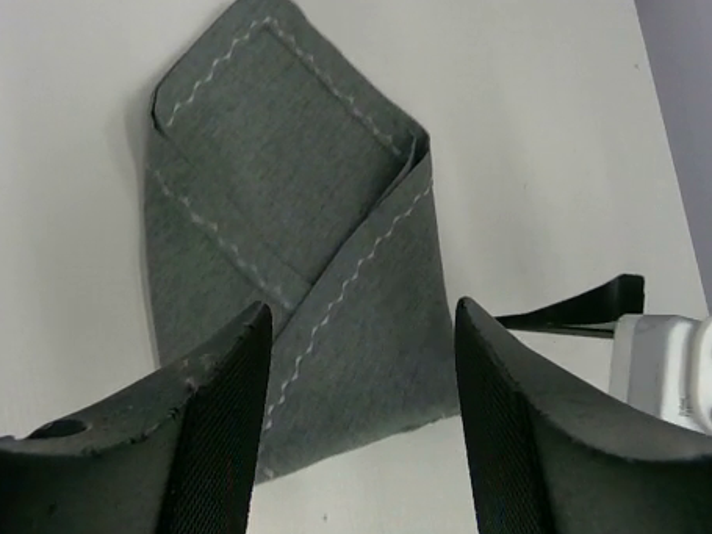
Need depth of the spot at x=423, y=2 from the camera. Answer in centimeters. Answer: About 54 centimeters.
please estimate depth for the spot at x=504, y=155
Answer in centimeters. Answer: 57 centimeters from the camera.
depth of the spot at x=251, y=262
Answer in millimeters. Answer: Roughly 404 millimeters.
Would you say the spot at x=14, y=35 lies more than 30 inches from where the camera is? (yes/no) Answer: No
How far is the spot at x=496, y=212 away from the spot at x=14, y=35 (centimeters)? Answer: Straight line: 39 centimeters.
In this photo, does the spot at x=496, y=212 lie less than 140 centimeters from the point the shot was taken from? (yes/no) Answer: Yes
